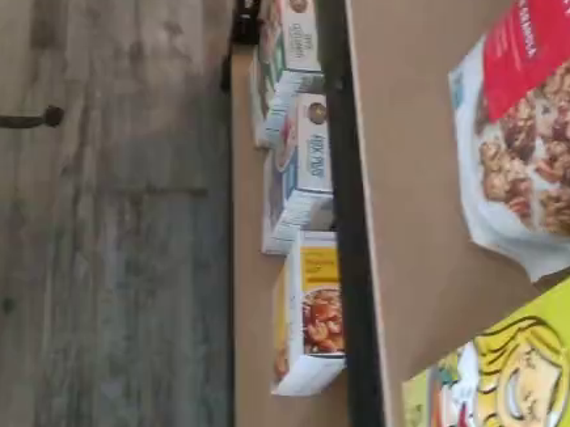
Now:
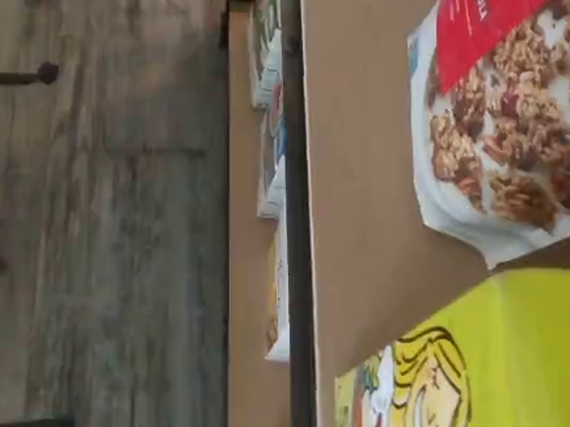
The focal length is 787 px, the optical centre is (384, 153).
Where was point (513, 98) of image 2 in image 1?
[564, 124]
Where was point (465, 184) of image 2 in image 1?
[516, 202]
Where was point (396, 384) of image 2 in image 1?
[482, 373]
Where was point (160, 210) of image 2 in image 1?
[164, 249]
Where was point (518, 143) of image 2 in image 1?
[569, 163]
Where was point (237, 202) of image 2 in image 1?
[242, 239]
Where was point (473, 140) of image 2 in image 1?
[525, 163]
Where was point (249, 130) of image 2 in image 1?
[253, 169]
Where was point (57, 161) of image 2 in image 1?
[62, 202]
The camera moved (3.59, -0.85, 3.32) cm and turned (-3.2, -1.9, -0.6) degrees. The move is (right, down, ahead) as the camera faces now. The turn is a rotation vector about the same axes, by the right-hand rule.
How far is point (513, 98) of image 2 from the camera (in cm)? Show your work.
Same point in image 1: (564, 124)
Lens distortion: small
With the camera's turn undone = (564, 124) rotated by (3.2, 1.9, 0.6) degrees = (593, 81)
Disparity in x = 593 - 513 = 80 px
Pixels from centre = 593 - 384 = 209 px
Depth = (focal length · move right - pixels from centre · move ahead) / disparity = (787 · 3.59 - 209 · 3.32) / 80 = (2825.33 - 693.88) / 80 = 2131.45 / 80 = 26.6 cm
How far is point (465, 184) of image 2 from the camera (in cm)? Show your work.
Same point in image 1: (516, 202)
Lens distortion: small
With the camera's turn undone = (516, 202) rotated by (3.2, 1.9, 0.6) degrees = (542, 160)
Disparity in x = 542 - 465 = 77 px
Pixels from centre = 542 - 384 = 158 px
Depth = (focal length · move right - pixels from centre · move ahead) / disparity = (787 · 3.59 - 158 · 3.32) / 77 = (2825.33 - 524.56) / 77 = 2300.77 / 77 = 29.9 cm
